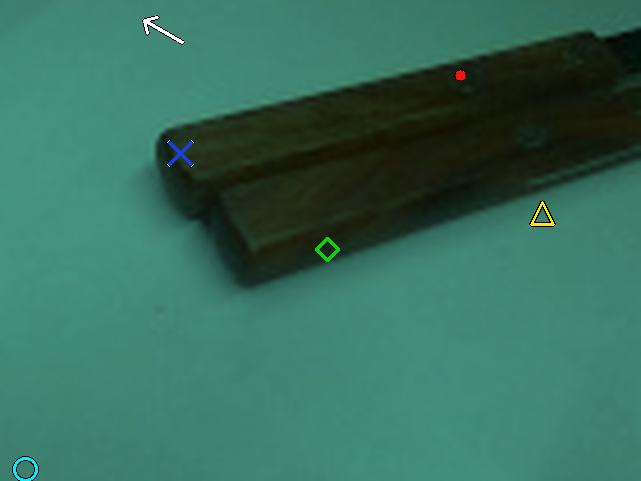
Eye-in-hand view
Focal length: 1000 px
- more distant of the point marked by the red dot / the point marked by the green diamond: the point marked by the red dot
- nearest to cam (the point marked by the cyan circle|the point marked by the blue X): the point marked by the cyan circle
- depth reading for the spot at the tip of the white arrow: 0.214 metres
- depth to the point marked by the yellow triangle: 0.189 metres
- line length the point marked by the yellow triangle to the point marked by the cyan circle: 0.104 metres
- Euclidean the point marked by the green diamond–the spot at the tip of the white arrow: 0.077 metres
